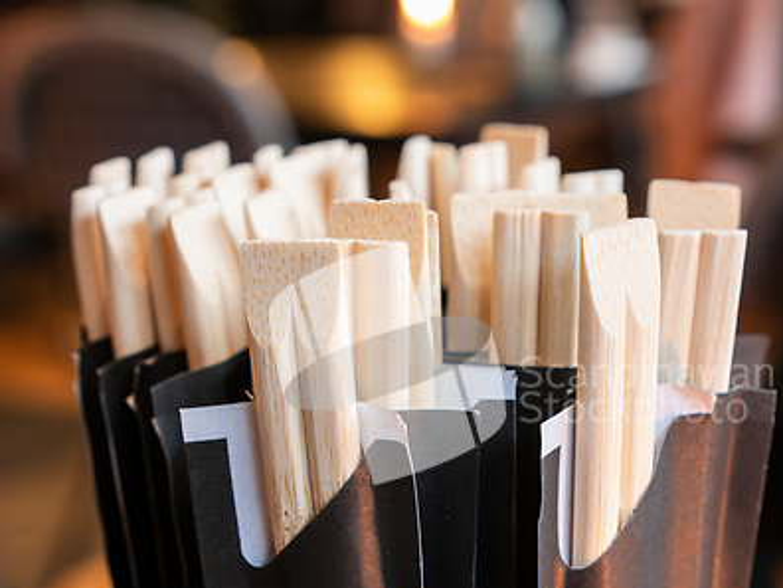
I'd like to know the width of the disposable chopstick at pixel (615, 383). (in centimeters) 1.3 centimeters
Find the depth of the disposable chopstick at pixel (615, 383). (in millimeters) 197 millimeters
